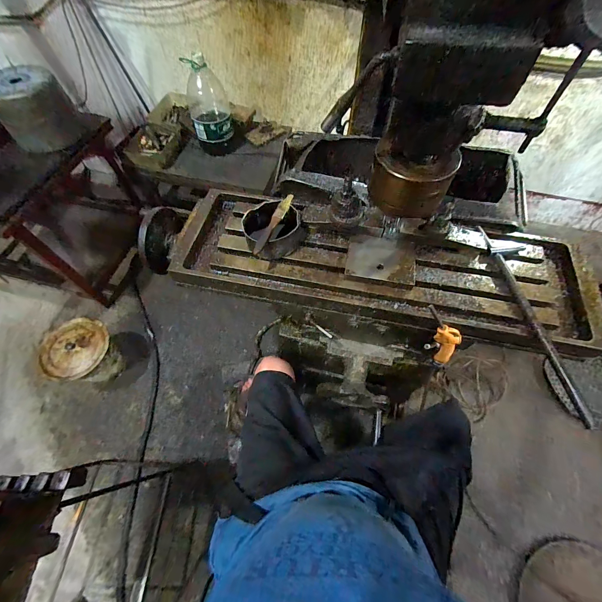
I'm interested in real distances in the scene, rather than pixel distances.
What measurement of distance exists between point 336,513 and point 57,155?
5.086ft

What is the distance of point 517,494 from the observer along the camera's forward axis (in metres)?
1.159

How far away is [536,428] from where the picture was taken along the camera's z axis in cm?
125.5

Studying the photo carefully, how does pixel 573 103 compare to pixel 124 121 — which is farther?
pixel 124 121

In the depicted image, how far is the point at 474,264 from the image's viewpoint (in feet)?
1.886

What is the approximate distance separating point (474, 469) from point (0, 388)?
6.760 feet

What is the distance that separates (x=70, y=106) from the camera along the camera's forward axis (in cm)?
113.5

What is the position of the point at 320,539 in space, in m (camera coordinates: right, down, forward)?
(0.021, 0.265, 0.327)

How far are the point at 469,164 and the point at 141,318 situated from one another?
1.608m

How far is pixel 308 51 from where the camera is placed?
134.6 centimetres

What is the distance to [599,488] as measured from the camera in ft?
3.834

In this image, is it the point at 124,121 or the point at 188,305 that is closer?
the point at 188,305

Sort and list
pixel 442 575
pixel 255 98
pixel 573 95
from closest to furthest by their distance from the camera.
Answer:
pixel 442 575 < pixel 573 95 < pixel 255 98

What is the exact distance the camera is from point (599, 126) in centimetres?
129.6

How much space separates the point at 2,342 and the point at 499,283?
2051 millimetres

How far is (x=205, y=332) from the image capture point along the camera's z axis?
148.7 cm

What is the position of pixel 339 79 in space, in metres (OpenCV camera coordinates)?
(0.183, -1.042, 1.384)

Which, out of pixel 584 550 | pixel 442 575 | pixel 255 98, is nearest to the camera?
pixel 442 575

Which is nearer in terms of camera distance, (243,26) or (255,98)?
(243,26)

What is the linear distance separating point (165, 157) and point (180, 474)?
1.393 meters

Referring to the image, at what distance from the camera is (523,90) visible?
1.298 metres

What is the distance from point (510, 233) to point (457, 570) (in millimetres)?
1186

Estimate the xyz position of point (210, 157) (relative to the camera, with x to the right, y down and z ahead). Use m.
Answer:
(-0.456, -0.725, 1.487)
